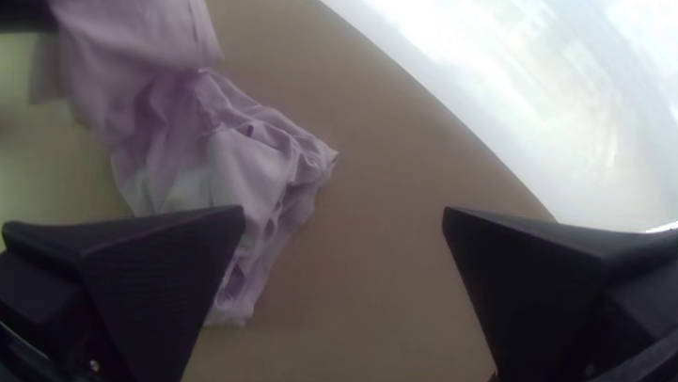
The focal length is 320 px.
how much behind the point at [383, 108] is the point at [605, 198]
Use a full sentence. Subtracting the depth of the point at [383, 108] from that of the point at [605, 198] gives 12.7 centimeters.
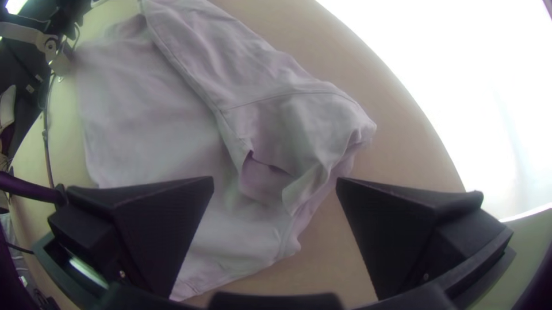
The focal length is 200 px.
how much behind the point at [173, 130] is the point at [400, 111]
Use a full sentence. Subtracting the depth of the point at [173, 130] from that of the point at [400, 111] gives 9.4 centimeters.
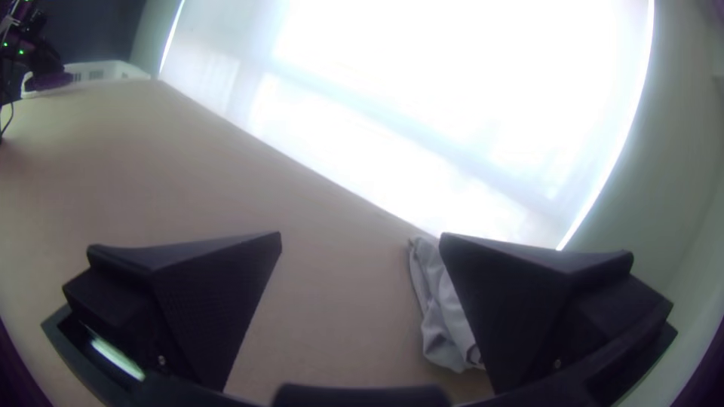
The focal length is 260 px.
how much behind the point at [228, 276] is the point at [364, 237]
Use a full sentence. Subtracting the depth of the point at [228, 276] from that of the point at [364, 237] gives 38.8 centimeters.
